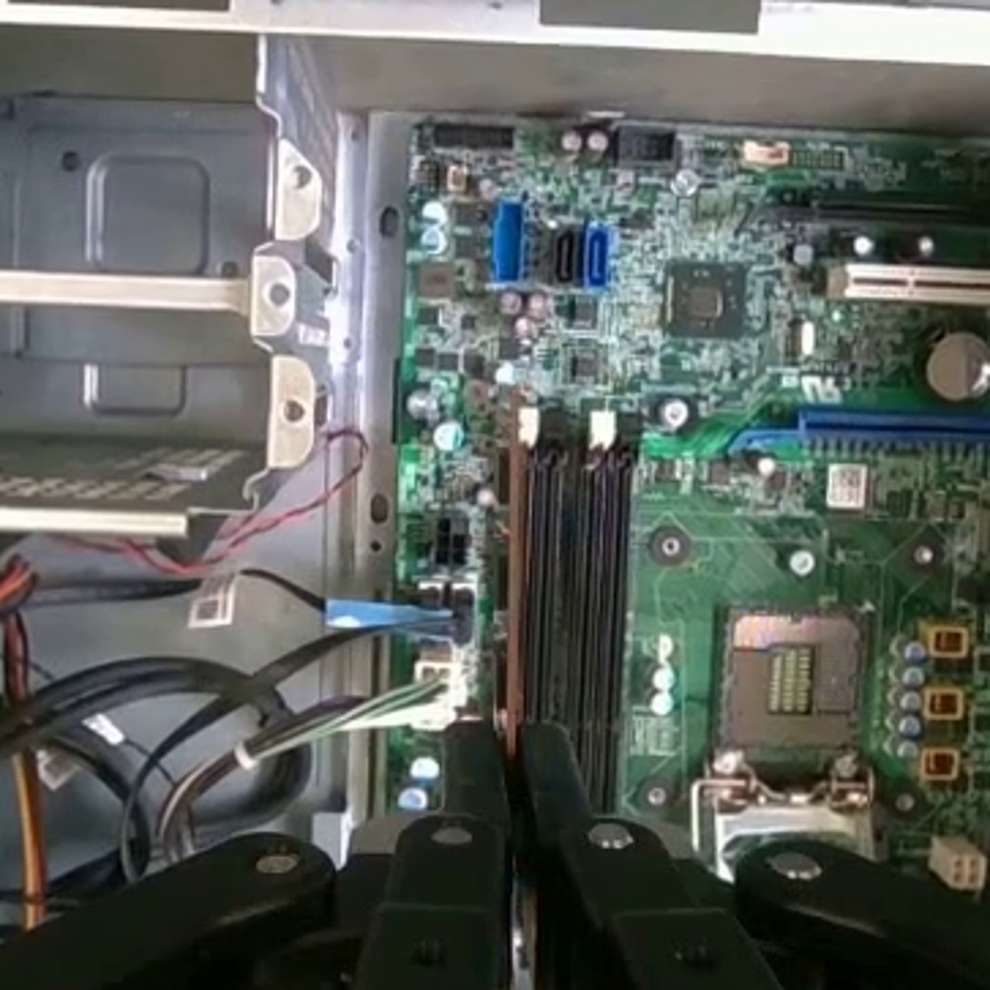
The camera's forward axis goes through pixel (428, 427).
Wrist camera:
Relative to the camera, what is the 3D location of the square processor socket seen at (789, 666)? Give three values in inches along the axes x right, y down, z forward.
(4.2, 2.8, 12.5)
